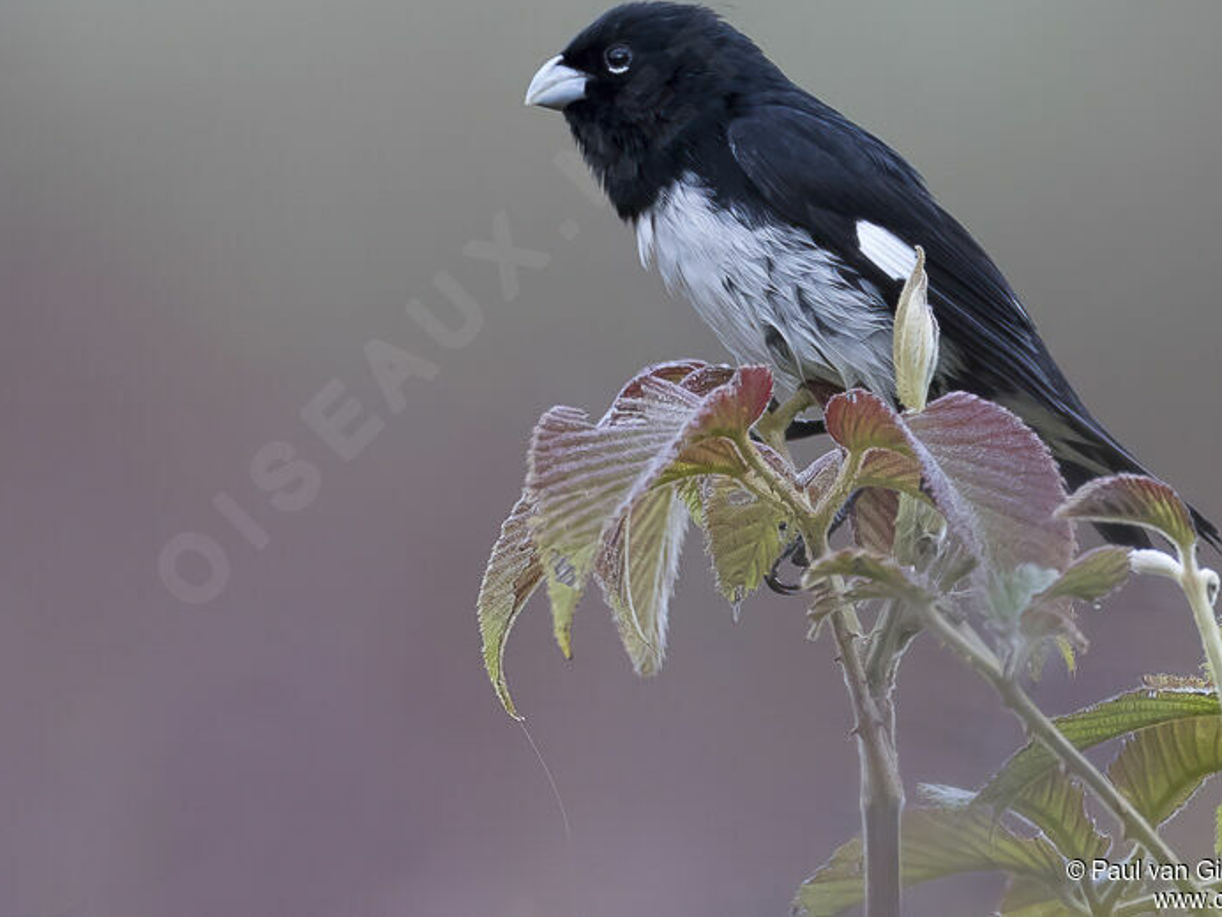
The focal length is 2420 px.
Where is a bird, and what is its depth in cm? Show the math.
Position in the image: (802, 225)
Edges: (569, 45), (1219, 545)
Span in the image = √((1219 − 569)² + (545 − 45)²) = 820 px
Physical span ≈ 10.7 cm
Distance = focal length × physical span / span in the image = 2420 × 10.7 / 820 = 31.6 cm
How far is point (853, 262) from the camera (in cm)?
30.5
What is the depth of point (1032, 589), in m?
0.166
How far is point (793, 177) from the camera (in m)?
0.314
